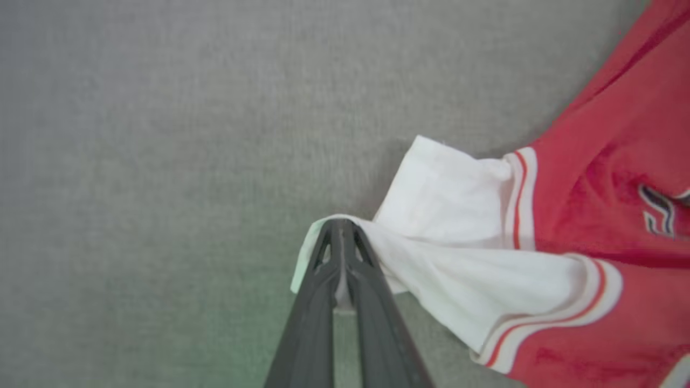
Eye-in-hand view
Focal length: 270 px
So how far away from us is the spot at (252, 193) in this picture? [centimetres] around 13.1 cm
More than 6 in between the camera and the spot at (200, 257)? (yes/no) no
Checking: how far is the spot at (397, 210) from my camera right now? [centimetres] around 11.9 cm
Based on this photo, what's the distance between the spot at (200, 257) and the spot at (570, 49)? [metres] around 0.237 m
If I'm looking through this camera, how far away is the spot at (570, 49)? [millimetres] around 153 mm
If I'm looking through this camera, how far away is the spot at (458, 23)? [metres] around 0.159 m
